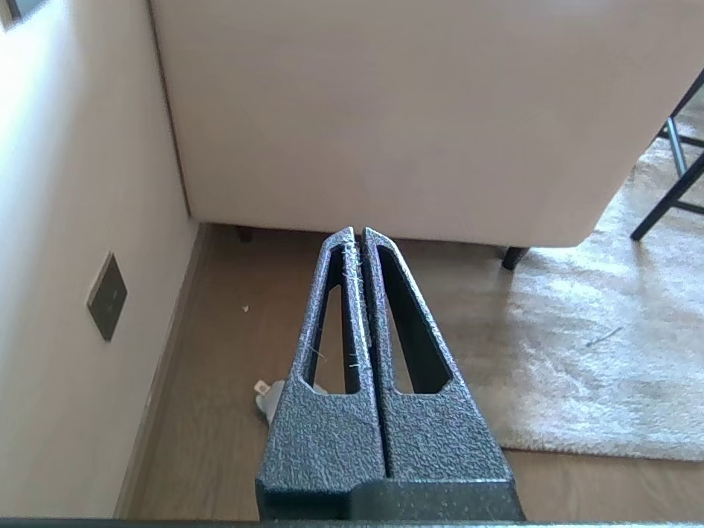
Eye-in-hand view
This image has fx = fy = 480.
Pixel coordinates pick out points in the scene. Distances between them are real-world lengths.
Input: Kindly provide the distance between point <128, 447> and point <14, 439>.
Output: Around 13.2 in.
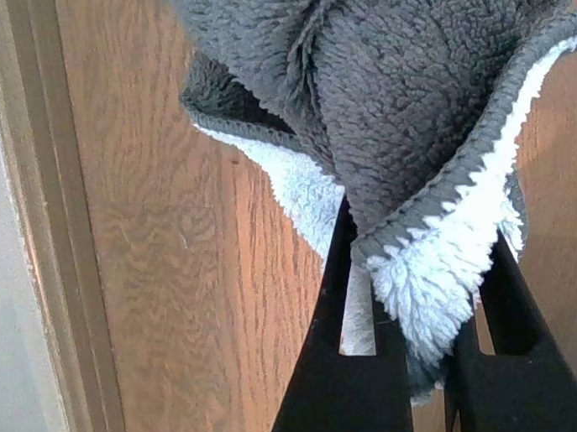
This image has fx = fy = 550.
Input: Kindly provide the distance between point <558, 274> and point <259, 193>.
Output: Around 11.6 in.
